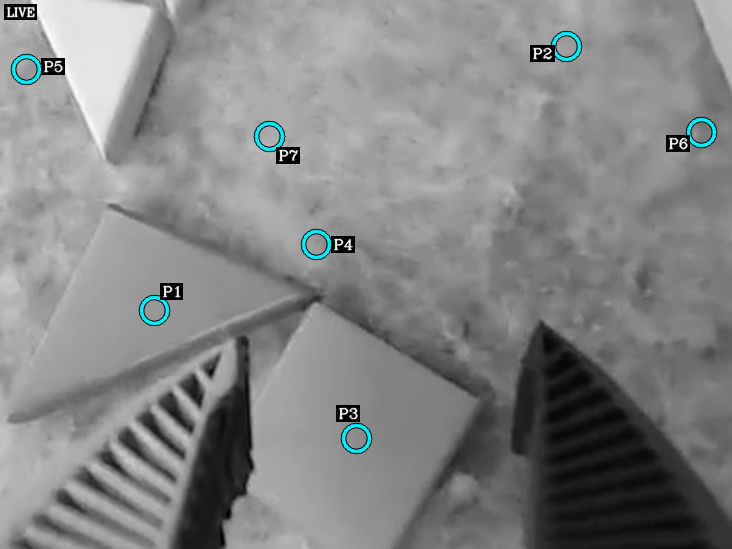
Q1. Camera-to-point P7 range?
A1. roughly 17.4 cm

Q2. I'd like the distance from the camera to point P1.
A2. roughly 16.5 cm

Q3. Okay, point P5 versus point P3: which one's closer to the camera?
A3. point P3

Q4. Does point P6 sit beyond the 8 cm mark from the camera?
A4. yes

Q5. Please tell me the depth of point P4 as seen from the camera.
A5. roughly 16.8 cm

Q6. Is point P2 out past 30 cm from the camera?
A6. no

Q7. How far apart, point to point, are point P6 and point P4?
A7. roughly 7.1 cm

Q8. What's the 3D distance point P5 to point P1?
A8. roughly 6.8 cm

